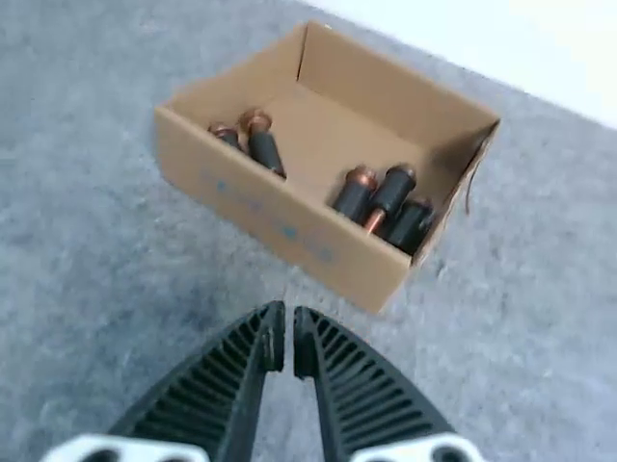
- true distance the point at (285, 215) to the point at (47, 273): 12 cm
- depth order the point at (272, 98) vs the point at (539, 295) - farther: the point at (272, 98)
- the point at (520, 111) observed depth: 39 cm
- the point at (47, 273) depth (from camera): 21 cm
- depth of the point at (482, 210): 30 cm
- measured depth of the point at (407, 31): 42 cm
